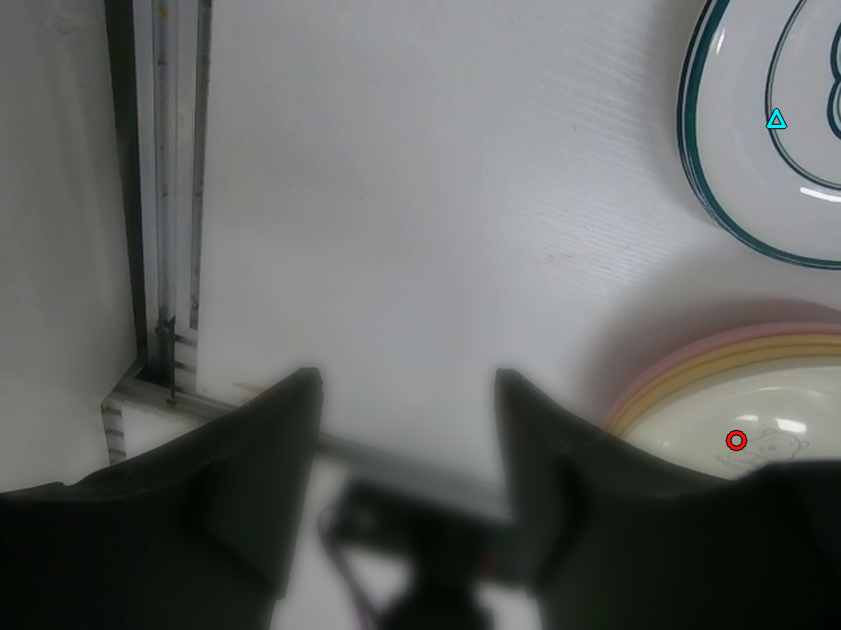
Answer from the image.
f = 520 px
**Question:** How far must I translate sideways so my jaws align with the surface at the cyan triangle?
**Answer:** Right: 16.1 cm

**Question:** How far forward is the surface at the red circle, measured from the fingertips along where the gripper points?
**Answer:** ~6.2 cm

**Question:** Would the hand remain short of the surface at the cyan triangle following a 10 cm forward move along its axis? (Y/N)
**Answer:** Y

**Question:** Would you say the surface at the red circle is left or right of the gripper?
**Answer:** Right

